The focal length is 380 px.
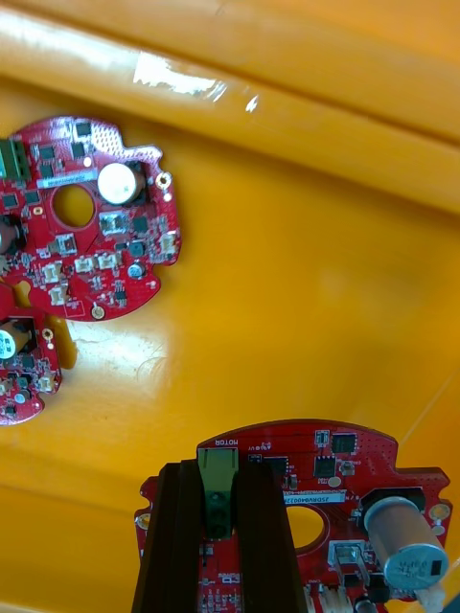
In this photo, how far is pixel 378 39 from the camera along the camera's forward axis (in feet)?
0.289

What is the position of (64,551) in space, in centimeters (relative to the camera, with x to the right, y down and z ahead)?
(-10.4, 16.9, 24.7)

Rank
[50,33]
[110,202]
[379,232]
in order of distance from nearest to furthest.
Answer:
1. [50,33]
2. [110,202]
3. [379,232]

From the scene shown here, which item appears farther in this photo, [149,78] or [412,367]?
[412,367]

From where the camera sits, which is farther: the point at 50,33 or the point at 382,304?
the point at 382,304

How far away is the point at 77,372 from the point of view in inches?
8.53

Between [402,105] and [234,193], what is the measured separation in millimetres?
84

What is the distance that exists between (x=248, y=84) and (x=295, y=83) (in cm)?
1.2

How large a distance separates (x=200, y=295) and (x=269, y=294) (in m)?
0.035

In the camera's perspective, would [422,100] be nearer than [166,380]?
Yes

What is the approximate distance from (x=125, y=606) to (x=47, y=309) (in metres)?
0.194

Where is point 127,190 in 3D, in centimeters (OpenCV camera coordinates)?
(-3.7, -4.3, 15.0)

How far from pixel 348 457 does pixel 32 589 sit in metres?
0.234

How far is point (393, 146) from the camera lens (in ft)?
0.319

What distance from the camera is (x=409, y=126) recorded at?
0.314 ft

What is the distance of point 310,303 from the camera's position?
190mm

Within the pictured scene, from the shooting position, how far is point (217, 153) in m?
0.161

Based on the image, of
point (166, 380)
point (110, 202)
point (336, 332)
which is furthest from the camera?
point (166, 380)

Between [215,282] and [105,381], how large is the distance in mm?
91

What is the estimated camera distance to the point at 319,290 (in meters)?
0.186

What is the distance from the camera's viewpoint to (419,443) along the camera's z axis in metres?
0.216

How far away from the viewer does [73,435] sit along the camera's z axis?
0.789 ft

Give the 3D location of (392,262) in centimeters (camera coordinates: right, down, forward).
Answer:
(8.1, -1.6, 17.8)
